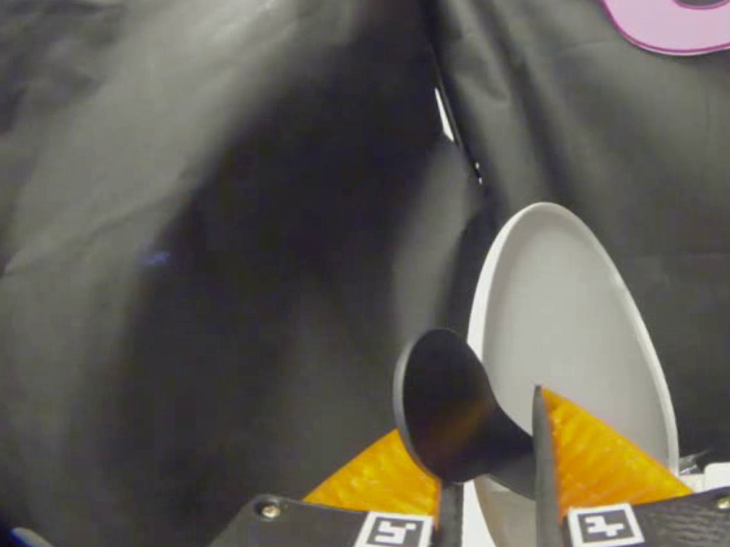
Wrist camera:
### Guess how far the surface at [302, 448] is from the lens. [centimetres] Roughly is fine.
40 centimetres

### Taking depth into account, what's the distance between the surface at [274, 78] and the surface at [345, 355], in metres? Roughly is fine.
0.34 metres

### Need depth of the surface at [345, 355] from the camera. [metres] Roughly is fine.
0.44 metres

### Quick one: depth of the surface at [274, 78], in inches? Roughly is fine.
16 inches

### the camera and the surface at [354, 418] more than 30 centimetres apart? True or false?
True

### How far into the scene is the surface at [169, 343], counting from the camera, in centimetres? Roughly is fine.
35 centimetres

